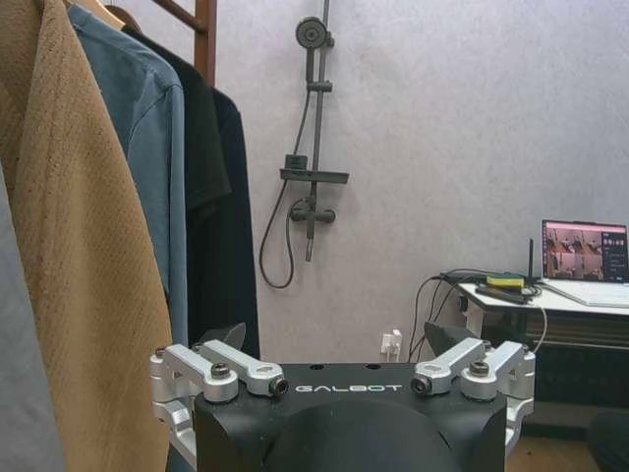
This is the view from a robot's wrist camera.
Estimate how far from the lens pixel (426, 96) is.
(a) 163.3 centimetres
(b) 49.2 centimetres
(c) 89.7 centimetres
(a) 163.3 centimetres

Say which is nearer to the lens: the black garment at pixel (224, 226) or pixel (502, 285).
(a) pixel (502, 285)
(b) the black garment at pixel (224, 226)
(b) the black garment at pixel (224, 226)

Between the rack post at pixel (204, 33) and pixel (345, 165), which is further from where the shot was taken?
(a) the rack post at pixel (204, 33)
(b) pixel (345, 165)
(b) pixel (345, 165)

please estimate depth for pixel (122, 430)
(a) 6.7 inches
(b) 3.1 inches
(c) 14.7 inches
(c) 14.7 inches

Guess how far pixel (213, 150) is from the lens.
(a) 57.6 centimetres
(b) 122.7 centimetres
(a) 57.6 centimetres

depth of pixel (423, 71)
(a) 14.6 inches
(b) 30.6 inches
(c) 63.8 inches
(c) 63.8 inches

